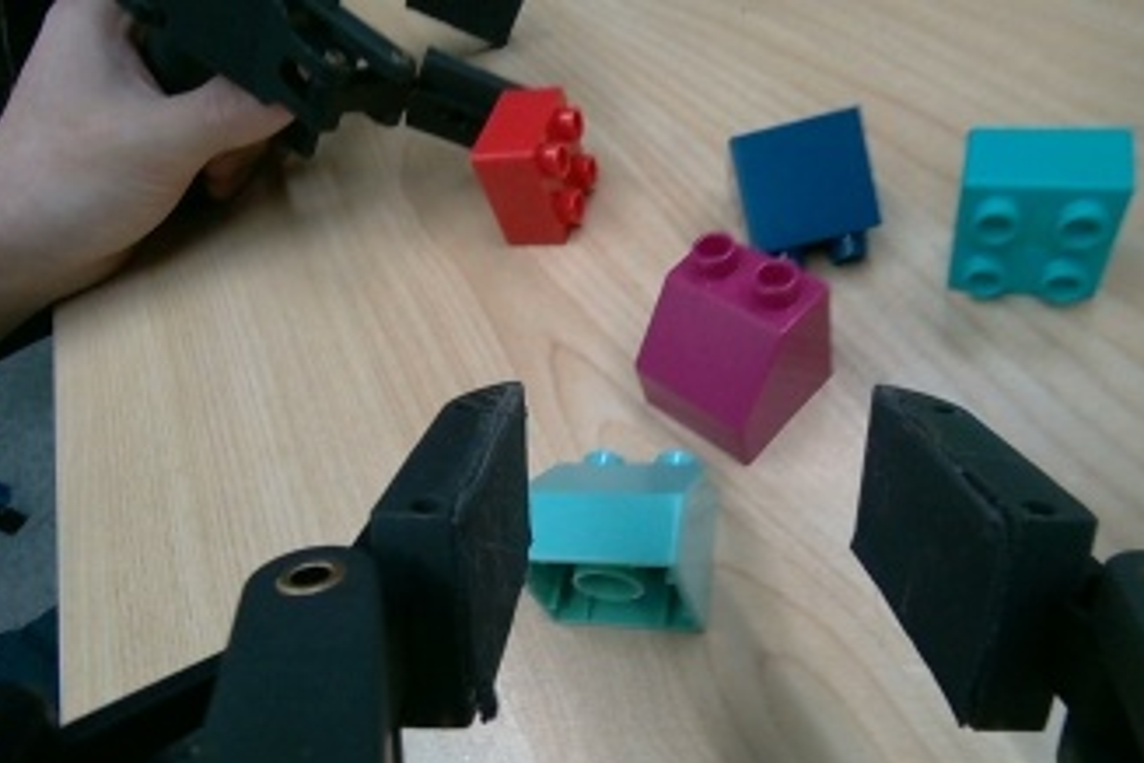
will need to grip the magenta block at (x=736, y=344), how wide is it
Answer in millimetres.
39 millimetres or so.
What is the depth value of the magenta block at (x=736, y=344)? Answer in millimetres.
Around 155 millimetres.
